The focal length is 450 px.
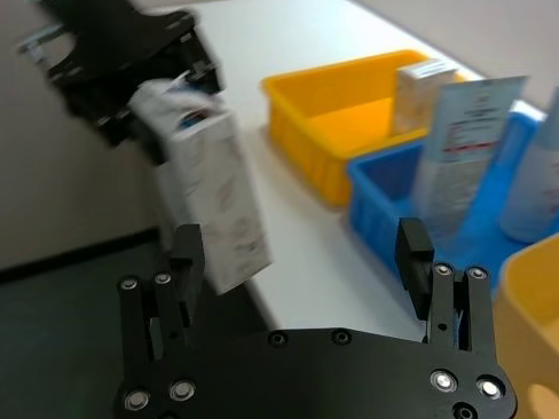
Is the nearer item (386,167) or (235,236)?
(235,236)

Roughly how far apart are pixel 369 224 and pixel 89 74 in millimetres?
285

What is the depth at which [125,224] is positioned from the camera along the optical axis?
1321 mm

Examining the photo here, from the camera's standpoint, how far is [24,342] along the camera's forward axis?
1143 millimetres

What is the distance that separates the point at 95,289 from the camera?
4.086 ft

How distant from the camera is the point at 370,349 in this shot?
118 millimetres

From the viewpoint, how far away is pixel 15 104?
967 mm

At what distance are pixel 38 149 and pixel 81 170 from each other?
4.57 inches

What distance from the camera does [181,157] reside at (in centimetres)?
19.9

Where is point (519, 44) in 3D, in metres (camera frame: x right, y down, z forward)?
(0.346, -0.238, 0.629)

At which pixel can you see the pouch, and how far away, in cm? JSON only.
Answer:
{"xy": [214, 195], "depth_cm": 21.8}

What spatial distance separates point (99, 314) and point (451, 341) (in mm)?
1203

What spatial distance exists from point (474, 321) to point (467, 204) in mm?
271

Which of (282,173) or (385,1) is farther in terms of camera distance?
(385,1)

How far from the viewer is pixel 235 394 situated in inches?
4.37

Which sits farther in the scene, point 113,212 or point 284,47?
point 113,212

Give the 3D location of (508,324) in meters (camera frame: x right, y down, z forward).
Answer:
(0.137, 0.069, 0.270)

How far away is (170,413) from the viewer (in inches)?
4.27
